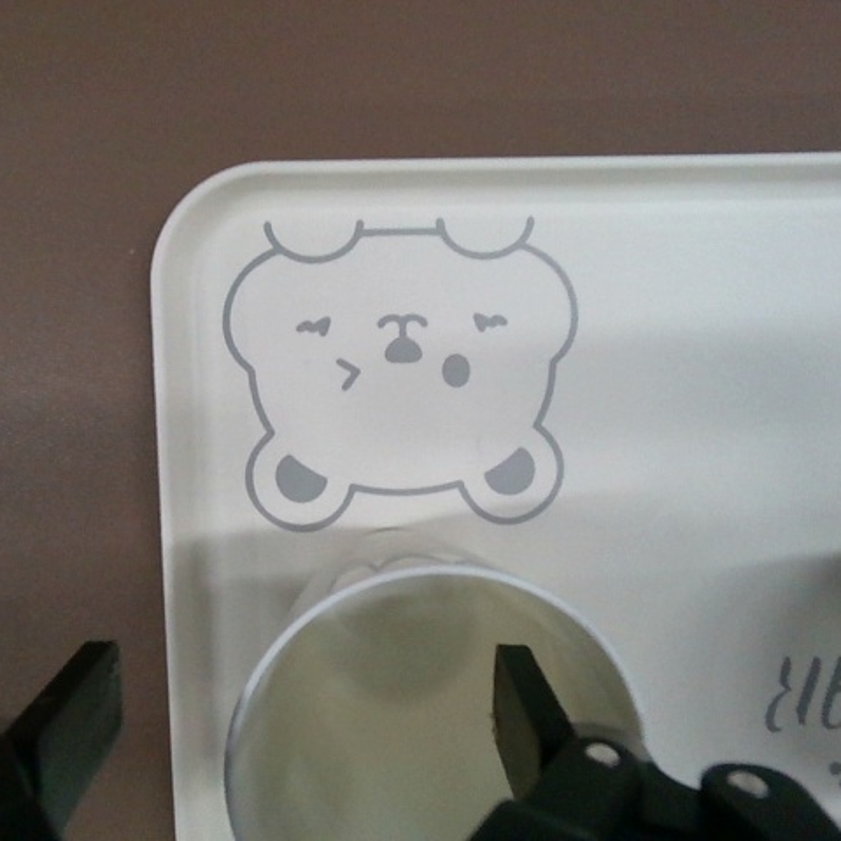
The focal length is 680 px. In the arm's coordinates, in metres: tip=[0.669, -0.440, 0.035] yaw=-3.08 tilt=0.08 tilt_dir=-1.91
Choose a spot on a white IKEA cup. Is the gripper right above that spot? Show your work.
White IKEA cup: at (361, 740)
Where the gripper would land: (309, 649)
Error right in the picture ≈ 0.013 m
Error up in the picture ≈ -0.025 m
Picture right, in the arm's axes = (cos(yaw), sin(yaw)) = (cos(-3.08), sin(-3.08)) = (-0.998, -0.062)
Picture up, in the arm's axes = (-sin(yaw), cos(yaw)) = (0.062, -0.998)
Move = error right × picture right + error up × picture up = 0.013 × (-0.998, -0.062) + (-0.025) × (0.062, -0.998) = (-0.015, 0.024) m
Target = tip + move = (0.669, -0.440) + (-0.015, 0.024) = (0.654, -0.416) m
Distance to move = √((-0.015)² + 0.024²) = 0.028 m
Lined up (within 0.02 m)? 0.028 ≥ 0.02, so no
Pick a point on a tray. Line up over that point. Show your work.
Tray: at (614, 375)
Where the gripper would land: (309, 649)
Error right in the picture ≈ 0.092 m
Error up in the picture ≈ 0.074 m
Picture right, in the arm's axes = (cos(yaw), sin(yaw)) = (cos(-3.08), sin(-3.08)) = (-0.998, -0.062)
Picture up, in the arm's axes = (-sin(yaw), cos(yaw)) = (0.062, -0.998)
Move = error right × picture right + error up × picture up = 0.092 × (-0.998, -0.062) + 0.074 × (0.062, -0.998) = (-0.087, -0.080) m
Target = tip + move = (0.669, -0.440) + (-0.087, -0.080) = (0.582, -0.520) m
Distance to move = √((-0.087)² + (-0.080)²) = 0.118 m
Lined up to begin with (within 0.02 m)? 0.118 ≥ 0.02, so no
